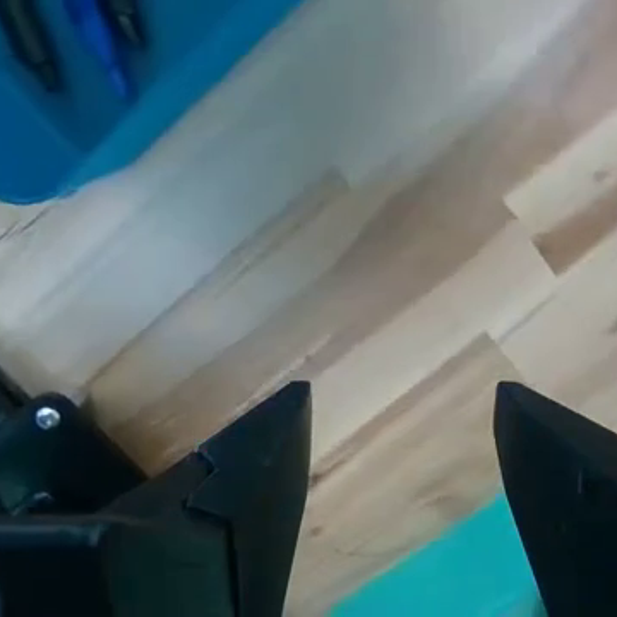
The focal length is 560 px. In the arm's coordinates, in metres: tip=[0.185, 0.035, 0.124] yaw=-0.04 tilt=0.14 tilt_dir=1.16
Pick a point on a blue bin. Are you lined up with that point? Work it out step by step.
Blue bin: pixel (33, 139)
Where the gripper would land: (369, 289)
Offset right in the picture: about -0.134 m
Offset up in the picture: about 0.064 m
Picture right, in the arm's axes = (cos(yaw), sin(yaw)) = (cos(-0.04), sin(-0.04)) = (0.999, -0.040)
Picture up, in the arm's axes = (-sin(yaw), cos(yaw)) = (0.040, 0.999)
Move = offset right * picture right + offset up * picture up = -0.134 * (0.999, -0.040) + 0.064 * (0.040, 0.999) = (-0.131, 0.069) m
Target = tip + move = (0.185, 0.035) + (-0.131, 0.069) = (0.054, 0.104) m
Distance to move = sqrt((-0.131)^2 + 0.069^2) = 0.148 m
Lined up (within 0.02 m)? 0.148 >= 0.02, so no
